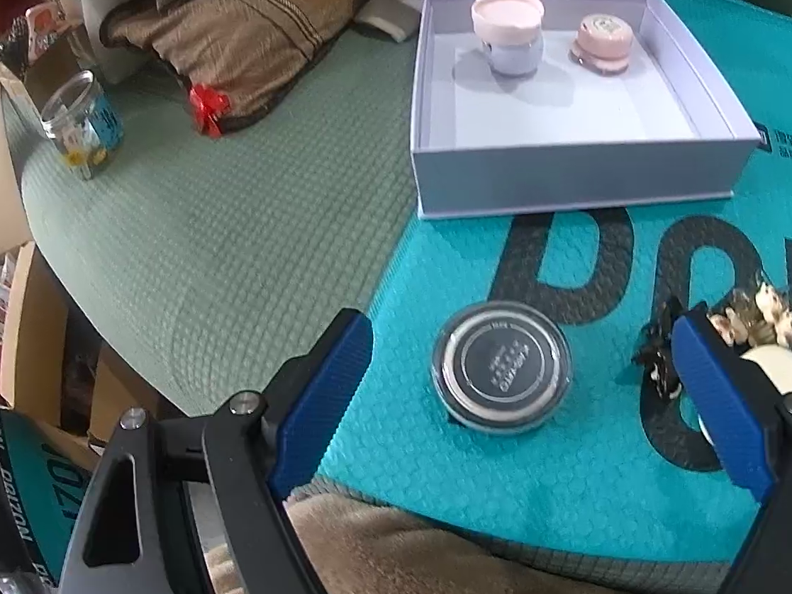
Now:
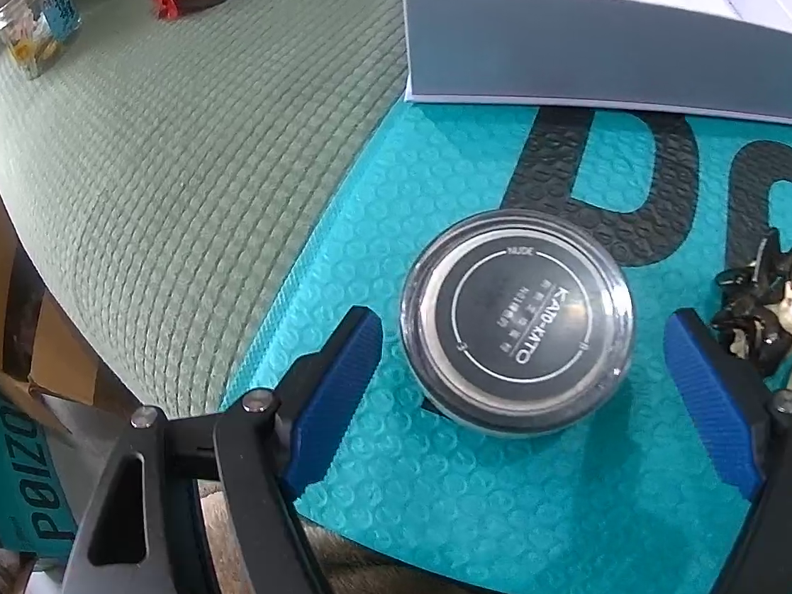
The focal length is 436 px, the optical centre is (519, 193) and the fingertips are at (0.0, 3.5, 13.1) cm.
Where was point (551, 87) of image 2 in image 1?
[523, 200]
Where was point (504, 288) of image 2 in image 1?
[491, 348]
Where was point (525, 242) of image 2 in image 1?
[503, 319]
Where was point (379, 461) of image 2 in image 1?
[423, 456]
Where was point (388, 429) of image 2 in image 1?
[428, 436]
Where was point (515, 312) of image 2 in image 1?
[499, 361]
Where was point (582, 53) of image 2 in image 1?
[538, 180]
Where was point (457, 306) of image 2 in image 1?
[465, 360]
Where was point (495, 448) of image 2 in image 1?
[494, 443]
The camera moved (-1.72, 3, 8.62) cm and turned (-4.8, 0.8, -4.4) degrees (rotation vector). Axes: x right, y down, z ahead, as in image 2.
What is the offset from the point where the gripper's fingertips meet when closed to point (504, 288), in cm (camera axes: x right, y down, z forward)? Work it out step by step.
Same point in image 1: (491, 348)
Lens distortion: too large to triangulate
Depth ~ 11.6 cm
Right of the camera = (x - centre x) * depth / focal length = (504 - 519) * 11.6 / 436 = -0.4 cm
Down from the camera = (y - centre y) * depth / focal length = (288 - 193) * 11.6 / 436 = 2.5 cm
From the fingertips = (right, down, depth) - fingertips = (-0.4, 2.5, 11.6) - (0.0, 3.5, 13.1) = (-0.4, -1.0, -1.5) cm
Is that point where the fingertips would close? maybe
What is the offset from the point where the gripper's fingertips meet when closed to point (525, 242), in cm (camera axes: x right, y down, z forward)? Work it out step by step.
Same point in image 1: (503, 319)
Lens distortion: too large to triangulate
Depth ~ 12.3 cm
Right of the camera = (x - centre x) * depth / focal length = (525 - 519) * 12.3 / 436 = 0.2 cm
Down from the camera = (y - centre y) * depth / focal length = (242 - 193) * 12.3 / 436 = 1.4 cm
From the fingertips = (right, down, depth) - fingertips = (0.2, 1.4, 12.3) - (0.0, 3.5, 13.1) = (0.2, -2.1, -0.8) cm
Is that point where the fingertips would close? no
